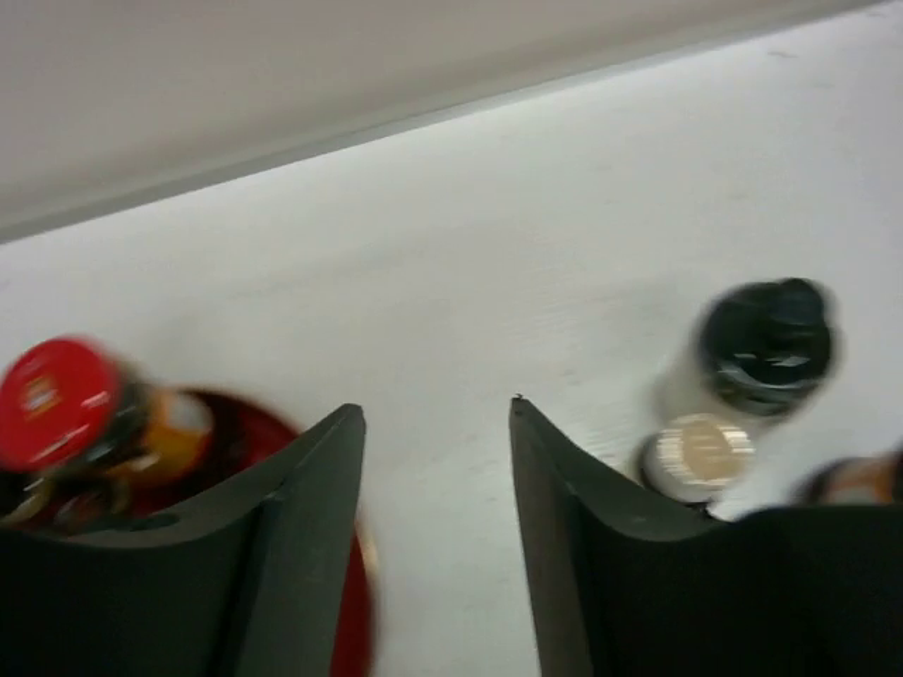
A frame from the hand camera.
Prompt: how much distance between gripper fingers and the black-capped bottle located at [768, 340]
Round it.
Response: About 0.17 m.

